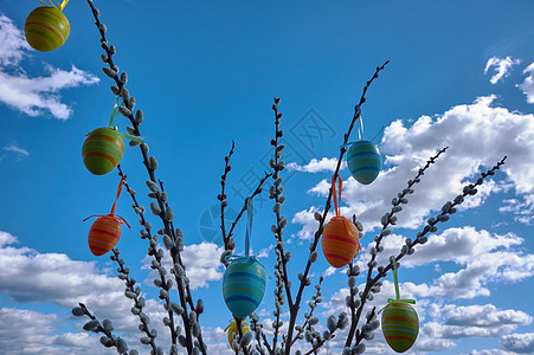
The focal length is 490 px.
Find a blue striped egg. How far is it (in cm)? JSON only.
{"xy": [244, 286], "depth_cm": 47.8}
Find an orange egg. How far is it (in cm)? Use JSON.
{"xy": [340, 241], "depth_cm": 59.1}
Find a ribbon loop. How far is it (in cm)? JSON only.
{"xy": [249, 225], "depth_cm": 49.0}
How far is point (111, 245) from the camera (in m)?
0.670
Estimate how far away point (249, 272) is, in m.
0.484
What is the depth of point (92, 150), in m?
0.533
